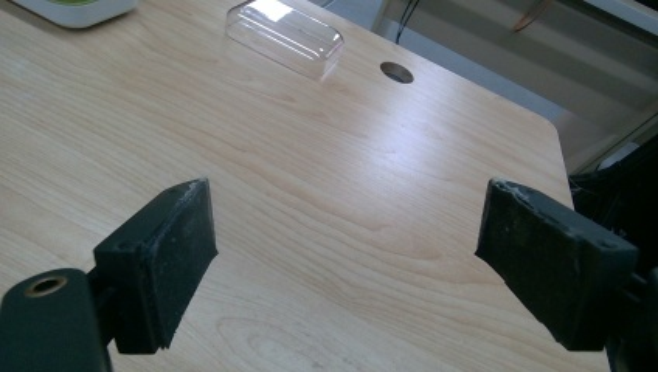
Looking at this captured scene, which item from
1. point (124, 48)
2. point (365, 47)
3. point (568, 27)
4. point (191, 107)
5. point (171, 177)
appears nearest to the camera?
point (171, 177)

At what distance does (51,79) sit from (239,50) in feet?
0.595

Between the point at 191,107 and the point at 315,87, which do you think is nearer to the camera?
the point at 191,107

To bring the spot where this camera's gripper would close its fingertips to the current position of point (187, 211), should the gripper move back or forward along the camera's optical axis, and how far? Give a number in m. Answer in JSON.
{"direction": "back", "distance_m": 0.033}

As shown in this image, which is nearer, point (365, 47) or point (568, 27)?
point (365, 47)

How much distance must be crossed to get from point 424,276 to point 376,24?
1.340 meters

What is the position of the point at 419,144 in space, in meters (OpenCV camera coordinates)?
(0.099, -0.044, 0.365)

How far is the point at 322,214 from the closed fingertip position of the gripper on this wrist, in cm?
15.8

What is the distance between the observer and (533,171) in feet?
1.299

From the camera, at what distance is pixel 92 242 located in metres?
0.206

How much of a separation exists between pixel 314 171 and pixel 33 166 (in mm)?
201

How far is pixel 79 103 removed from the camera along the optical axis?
0.273m

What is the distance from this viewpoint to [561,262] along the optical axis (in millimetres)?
70

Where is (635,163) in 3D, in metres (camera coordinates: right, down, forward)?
(0.955, -0.069, 1.042)

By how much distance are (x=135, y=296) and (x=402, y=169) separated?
0.291 meters

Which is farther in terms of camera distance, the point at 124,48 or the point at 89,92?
the point at 124,48

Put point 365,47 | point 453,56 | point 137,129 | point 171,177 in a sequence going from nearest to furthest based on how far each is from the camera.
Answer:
point 171,177, point 137,129, point 365,47, point 453,56

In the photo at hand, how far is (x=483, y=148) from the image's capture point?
0.397 meters

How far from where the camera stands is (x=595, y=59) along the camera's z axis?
46.17 inches

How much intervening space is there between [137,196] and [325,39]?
11.47 inches

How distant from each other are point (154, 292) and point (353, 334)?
0.174 metres

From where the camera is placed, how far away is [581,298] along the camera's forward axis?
0.216ft

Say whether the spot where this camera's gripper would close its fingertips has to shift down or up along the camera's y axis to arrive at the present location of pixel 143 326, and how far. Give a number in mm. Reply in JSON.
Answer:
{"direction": "down", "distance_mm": 21}

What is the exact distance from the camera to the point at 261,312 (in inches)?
8.20

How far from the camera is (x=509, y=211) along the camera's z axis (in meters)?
0.084

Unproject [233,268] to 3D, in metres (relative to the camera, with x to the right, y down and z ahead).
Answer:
(-0.062, 0.055, 0.221)

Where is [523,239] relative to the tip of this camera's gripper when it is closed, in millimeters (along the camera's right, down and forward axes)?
(38, 6, -32)
